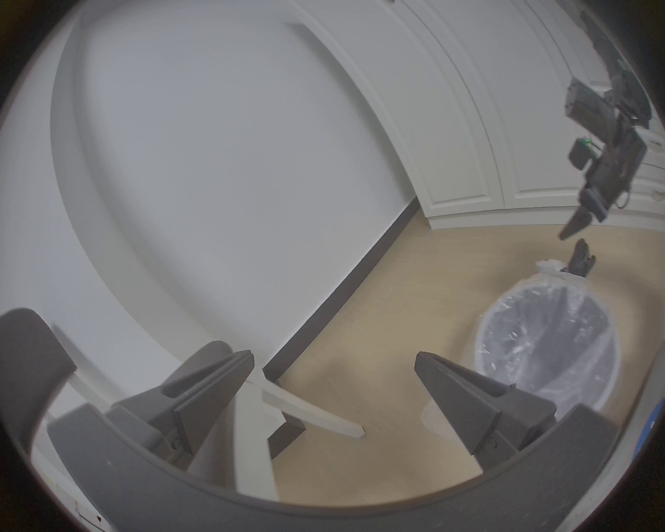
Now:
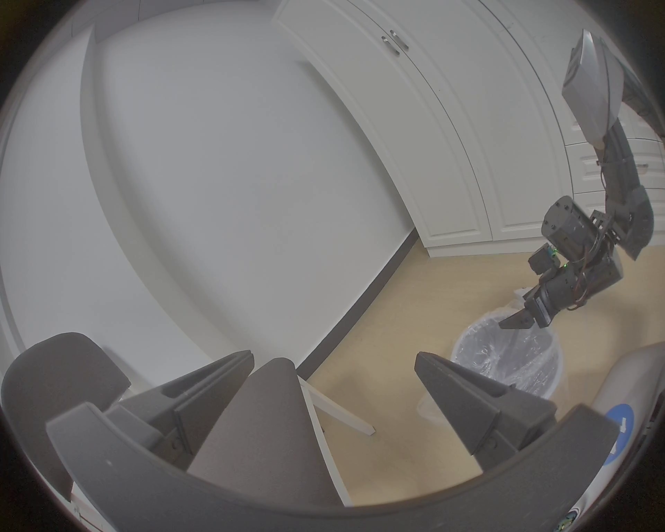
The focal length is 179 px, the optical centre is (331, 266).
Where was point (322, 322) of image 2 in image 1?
[307, 299]
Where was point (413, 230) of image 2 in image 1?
[413, 199]
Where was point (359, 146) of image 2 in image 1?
[352, 106]
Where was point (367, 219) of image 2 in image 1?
[361, 183]
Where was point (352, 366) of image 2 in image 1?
[341, 352]
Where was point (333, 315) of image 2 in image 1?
[320, 292]
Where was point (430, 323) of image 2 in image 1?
[434, 301]
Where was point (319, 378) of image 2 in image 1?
[302, 365]
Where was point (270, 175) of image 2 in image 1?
[246, 130]
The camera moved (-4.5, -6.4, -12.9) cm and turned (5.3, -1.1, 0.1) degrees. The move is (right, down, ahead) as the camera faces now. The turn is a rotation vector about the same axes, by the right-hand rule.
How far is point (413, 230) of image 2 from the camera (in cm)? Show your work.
In image 1: (413, 199)
Lens distortion: too large to triangulate
Depth: about 128.6 cm
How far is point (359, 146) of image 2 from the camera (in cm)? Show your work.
In image 1: (352, 106)
Lens distortion: too large to triangulate
Depth: about 101.8 cm
